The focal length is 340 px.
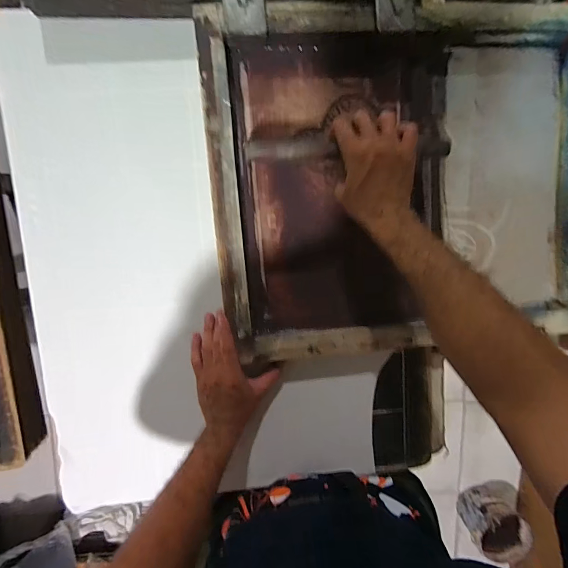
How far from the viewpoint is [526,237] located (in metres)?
0.550

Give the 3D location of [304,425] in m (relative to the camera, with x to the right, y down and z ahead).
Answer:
(0.038, 0.253, 0.594)

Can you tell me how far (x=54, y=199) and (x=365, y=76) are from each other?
47.1cm

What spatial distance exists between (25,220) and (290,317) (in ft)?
1.300

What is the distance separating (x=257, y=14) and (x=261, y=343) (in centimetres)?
42.2

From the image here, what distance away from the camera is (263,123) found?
503mm

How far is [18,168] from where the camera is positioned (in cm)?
49.0

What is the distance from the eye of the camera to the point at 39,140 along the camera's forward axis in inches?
19.34

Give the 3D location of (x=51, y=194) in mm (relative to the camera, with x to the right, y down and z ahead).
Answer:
(-326, -124, 498)

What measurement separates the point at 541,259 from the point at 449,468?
1.225 meters

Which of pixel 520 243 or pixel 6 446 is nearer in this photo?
pixel 520 243

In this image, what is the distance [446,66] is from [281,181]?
0.295 m

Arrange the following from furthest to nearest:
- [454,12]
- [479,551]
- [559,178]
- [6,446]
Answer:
1. [479,551]
2. [6,446]
3. [559,178]
4. [454,12]

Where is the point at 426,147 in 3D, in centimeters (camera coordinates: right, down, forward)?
(21.5, -20.3, 52.4)

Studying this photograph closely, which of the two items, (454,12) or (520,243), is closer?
(454,12)

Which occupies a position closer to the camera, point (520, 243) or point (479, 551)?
point (520, 243)

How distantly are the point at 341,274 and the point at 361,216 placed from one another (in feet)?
0.433

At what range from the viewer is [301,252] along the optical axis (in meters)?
0.518

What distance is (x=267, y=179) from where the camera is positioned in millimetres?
512

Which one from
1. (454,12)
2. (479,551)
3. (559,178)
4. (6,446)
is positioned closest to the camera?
(454,12)

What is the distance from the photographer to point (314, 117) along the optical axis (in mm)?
506

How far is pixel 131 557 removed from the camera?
29.6cm

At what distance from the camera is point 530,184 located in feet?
1.769
